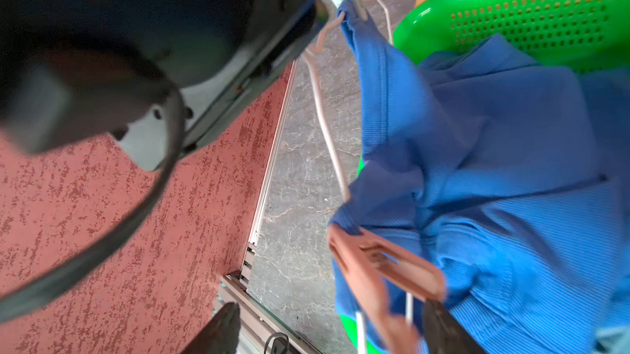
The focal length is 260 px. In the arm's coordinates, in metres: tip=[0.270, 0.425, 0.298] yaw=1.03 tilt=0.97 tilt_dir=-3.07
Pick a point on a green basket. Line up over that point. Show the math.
Green basket: at (612, 8)
Going straight down, the gripper lands at: (454, 281)
Gap right in the image ≈ 0.137 m
Gap up in the image ≈ 0.216 m
Image right, in the arm's axes = (cos(yaw), sin(yaw)) = (cos(1.03), sin(1.03)) = (0.515, 0.857)
Image up, in the arm's axes = (-sin(yaw), cos(yaw)) = (-0.857, 0.515)
Move = gap right × image right + gap up × image up = 0.137 × (0.515, 0.857) + 0.216 × (-0.857, 0.515) = (-0.115, 0.229) m
Goal = tip + move = (0.270, 0.425) + (-0.115, 0.229) = (0.155, 0.654) m
Length of the move = √((-0.115)² + 0.229²) = 0.256 m
Lined up before the move (within 0.02 m)? 0.256 ≥ 0.02, so no
